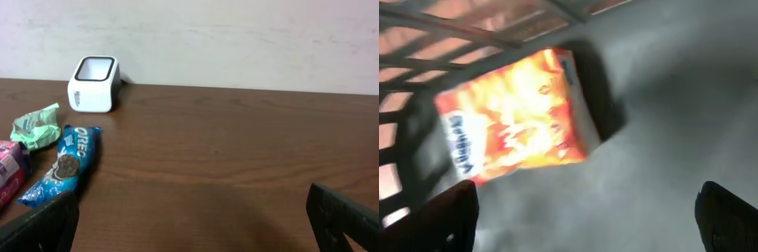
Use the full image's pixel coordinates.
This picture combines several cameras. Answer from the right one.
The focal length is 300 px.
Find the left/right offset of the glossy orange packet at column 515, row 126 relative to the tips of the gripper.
3.2 centimeters to the left
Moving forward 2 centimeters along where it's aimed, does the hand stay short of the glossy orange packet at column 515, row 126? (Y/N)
Y
